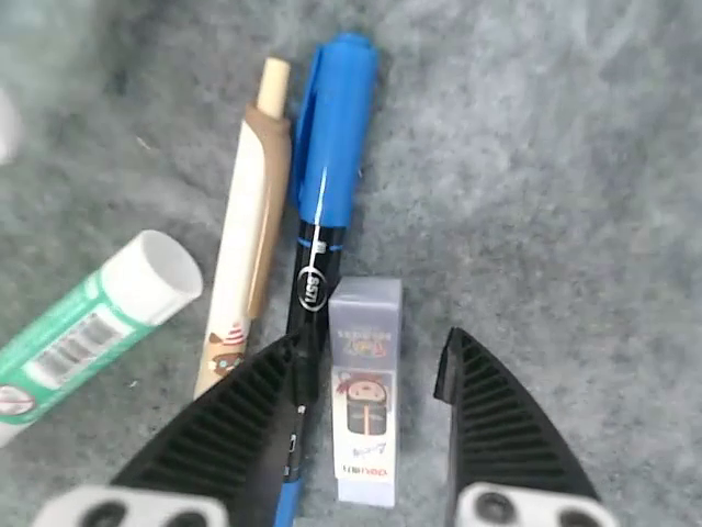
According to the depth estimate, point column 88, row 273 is 13 cm from the camera.
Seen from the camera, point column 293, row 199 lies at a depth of 12 cm.
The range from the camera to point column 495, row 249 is 13 cm.
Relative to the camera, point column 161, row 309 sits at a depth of 12 cm.
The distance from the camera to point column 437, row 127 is 12 cm.
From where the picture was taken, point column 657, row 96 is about 11 cm away.
